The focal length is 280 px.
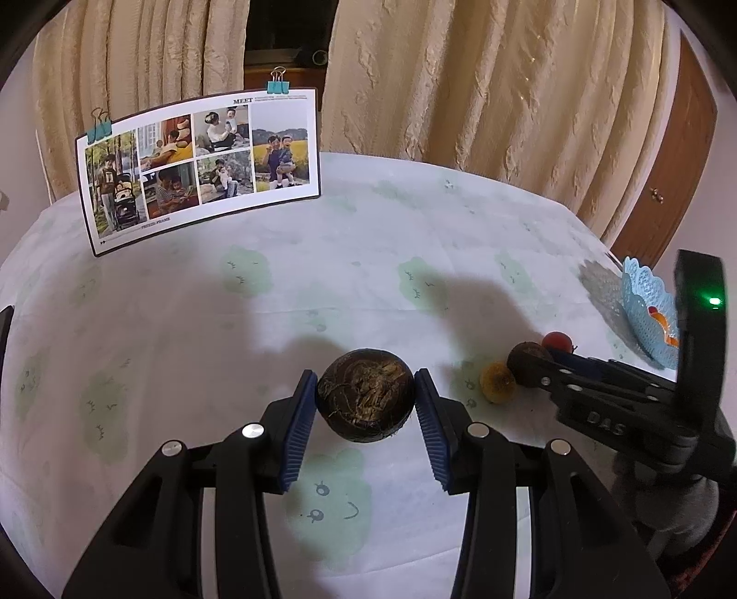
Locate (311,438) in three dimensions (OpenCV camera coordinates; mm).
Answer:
(-31, 75, 145)

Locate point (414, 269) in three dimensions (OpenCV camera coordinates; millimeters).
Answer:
(45, -33, 263)

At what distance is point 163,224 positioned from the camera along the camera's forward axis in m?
0.246

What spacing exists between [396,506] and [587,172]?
104.3cm

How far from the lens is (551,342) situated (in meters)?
0.198

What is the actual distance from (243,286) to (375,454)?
16.0 cm

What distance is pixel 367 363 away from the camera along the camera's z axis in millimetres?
111

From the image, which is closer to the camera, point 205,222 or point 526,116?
point 205,222

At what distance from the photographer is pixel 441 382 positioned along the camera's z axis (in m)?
0.183

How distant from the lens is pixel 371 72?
0.469m

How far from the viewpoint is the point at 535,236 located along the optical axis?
373 mm

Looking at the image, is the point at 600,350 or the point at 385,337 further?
the point at 600,350

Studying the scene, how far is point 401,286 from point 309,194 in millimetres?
178

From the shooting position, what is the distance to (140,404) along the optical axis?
131mm

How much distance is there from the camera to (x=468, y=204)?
1.288 ft

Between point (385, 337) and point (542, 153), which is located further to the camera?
point (542, 153)

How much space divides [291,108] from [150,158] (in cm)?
16.9

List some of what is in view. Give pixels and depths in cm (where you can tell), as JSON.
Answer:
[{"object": "white cloth", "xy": [323, 258], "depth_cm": 25.3}, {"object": "wooden door", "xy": [668, 175]}, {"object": "photo collage board", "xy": [198, 166], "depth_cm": 24.0}, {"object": "light blue lace basket", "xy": [644, 315]}, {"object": "dark brown round fruit", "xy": [364, 394], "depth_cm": 10.2}]
